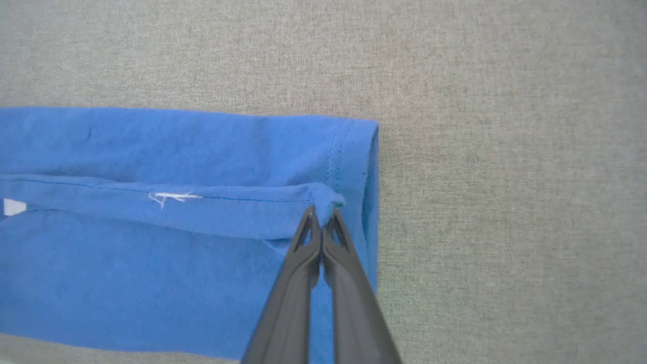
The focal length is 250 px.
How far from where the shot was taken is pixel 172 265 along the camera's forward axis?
14.4 centimetres

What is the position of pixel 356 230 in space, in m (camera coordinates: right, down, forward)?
(0.017, 0.025, 0.125)

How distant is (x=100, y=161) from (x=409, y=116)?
189 millimetres

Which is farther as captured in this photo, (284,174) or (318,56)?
(318,56)

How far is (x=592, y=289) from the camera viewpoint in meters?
0.125

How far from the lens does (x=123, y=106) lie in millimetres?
165

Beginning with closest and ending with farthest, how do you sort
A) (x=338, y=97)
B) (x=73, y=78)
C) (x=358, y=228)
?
(x=358, y=228)
(x=338, y=97)
(x=73, y=78)

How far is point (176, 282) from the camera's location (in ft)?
0.470

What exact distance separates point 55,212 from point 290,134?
164 mm

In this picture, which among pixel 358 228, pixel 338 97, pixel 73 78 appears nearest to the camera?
pixel 358 228

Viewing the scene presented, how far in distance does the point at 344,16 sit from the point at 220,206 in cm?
13.7

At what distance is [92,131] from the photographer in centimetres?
15.2

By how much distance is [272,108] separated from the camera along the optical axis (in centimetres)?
15.1

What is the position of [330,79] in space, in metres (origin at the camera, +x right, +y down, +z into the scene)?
(0.005, -0.060, 0.149)

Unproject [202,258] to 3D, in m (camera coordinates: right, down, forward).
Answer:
(-0.068, 0.045, 0.142)

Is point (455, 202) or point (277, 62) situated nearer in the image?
point (455, 202)

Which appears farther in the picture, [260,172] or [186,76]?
[186,76]

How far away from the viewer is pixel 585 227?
4.99 inches

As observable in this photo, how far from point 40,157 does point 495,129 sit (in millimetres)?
280

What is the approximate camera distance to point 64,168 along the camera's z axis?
0.499 ft

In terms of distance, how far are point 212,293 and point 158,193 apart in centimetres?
6.4

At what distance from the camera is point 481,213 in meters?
0.133

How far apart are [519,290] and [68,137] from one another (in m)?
0.282
